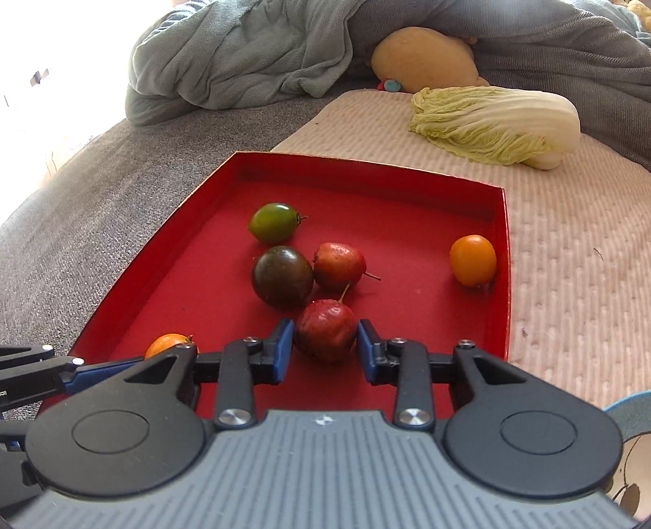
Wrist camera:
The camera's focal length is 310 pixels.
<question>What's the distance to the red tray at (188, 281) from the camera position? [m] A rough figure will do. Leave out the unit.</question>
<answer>0.22</answer>
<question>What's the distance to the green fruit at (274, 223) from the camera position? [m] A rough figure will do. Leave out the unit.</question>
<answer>0.22</answer>
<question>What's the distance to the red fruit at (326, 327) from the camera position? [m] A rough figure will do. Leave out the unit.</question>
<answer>0.13</answer>
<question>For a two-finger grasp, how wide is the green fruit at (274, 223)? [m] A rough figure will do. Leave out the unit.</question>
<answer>0.03</answer>
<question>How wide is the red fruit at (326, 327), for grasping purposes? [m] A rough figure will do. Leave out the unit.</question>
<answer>0.03</answer>
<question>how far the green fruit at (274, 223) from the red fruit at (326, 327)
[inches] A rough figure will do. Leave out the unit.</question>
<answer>4</answer>
